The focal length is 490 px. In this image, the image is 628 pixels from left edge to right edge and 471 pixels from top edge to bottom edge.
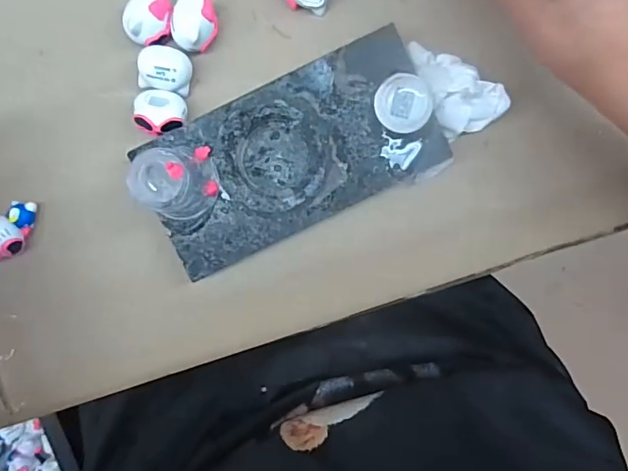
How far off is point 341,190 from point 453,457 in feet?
0.426

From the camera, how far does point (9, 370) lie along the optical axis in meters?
0.266

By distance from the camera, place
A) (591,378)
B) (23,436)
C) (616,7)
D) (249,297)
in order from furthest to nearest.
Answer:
(591,378) > (23,436) > (249,297) > (616,7)

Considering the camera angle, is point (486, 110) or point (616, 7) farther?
point (486, 110)

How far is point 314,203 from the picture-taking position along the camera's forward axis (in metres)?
0.247

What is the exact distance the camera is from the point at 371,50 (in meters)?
0.242

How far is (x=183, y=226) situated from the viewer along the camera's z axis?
246 mm

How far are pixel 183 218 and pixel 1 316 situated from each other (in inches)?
4.53

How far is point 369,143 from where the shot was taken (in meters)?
0.245

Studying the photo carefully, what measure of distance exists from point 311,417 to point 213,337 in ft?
0.237

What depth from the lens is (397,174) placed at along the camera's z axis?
0.814 ft

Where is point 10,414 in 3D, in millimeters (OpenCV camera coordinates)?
(-169, 100, 272)

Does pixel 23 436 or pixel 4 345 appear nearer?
pixel 4 345

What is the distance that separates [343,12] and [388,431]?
8.39 inches

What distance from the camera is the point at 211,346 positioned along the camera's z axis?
27.3cm

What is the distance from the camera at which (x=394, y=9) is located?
0.265 meters

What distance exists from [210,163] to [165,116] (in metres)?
0.032

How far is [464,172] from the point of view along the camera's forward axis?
0.265 m

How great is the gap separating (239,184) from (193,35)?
77 mm

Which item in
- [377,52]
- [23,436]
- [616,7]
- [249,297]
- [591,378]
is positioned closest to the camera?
[616,7]

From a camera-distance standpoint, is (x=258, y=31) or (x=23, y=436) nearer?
(x=258, y=31)

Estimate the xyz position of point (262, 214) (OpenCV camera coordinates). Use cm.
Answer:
(-2.6, -1.0, 24.7)

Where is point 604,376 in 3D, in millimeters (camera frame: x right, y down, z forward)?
(680, 331, 1141)
